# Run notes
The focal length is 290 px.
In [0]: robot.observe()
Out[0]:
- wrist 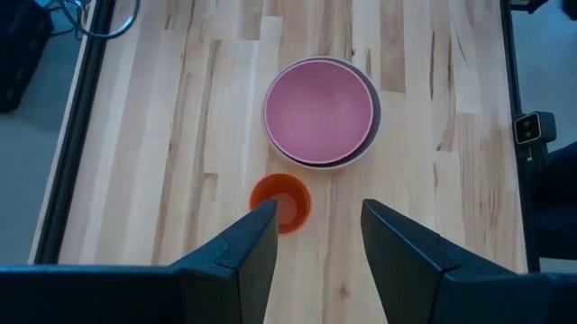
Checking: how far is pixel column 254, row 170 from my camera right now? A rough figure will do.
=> About 475mm
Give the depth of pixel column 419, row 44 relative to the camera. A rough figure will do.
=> About 534mm
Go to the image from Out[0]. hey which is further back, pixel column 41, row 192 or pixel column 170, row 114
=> Pixel column 41, row 192
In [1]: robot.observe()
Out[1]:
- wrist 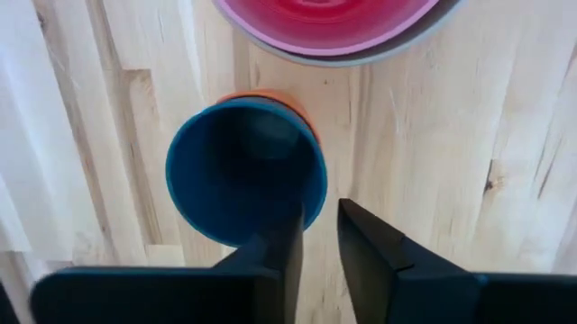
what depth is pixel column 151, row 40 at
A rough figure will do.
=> About 245mm
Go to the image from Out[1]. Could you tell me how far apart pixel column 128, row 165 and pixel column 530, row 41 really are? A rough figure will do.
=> About 372mm
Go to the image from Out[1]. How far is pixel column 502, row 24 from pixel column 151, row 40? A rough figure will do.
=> About 288mm
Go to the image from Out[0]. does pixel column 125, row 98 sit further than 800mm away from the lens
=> No
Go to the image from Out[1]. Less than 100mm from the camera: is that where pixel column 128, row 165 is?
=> No
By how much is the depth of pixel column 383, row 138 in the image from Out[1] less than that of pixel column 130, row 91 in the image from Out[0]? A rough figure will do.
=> 233mm
